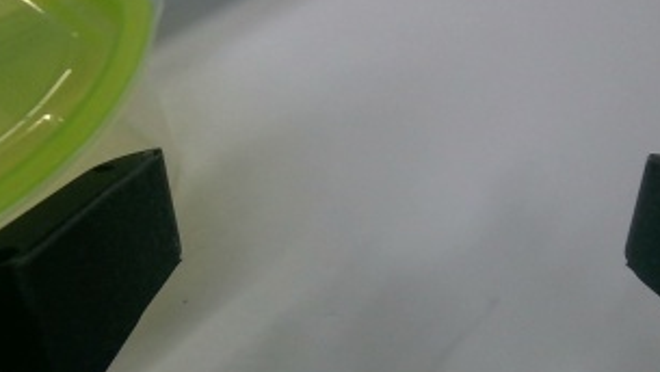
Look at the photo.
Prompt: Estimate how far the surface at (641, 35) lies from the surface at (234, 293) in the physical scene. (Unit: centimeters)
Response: 18.4

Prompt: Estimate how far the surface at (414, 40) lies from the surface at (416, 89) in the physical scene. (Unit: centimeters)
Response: 2.7

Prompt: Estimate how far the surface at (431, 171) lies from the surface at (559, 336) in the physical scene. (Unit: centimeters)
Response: 6.3

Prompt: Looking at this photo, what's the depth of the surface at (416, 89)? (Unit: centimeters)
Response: 17.6

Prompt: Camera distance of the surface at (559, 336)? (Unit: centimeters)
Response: 12.7

